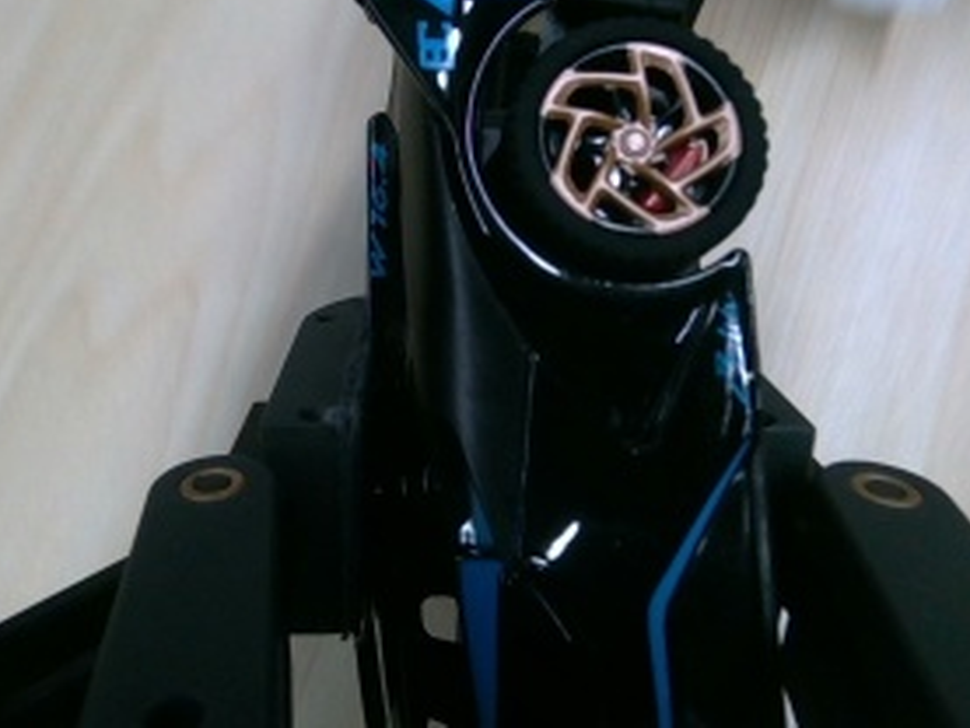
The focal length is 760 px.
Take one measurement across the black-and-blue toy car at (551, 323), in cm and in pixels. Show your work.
True span ≈ 4.2 cm
Endpoints: (372, 327), (750, 320)
Apparent span = √((750 - 372)² + (327 - 320)²) = 378 px
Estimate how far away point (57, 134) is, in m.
0.16
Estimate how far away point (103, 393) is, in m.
0.14
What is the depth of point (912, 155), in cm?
13.0
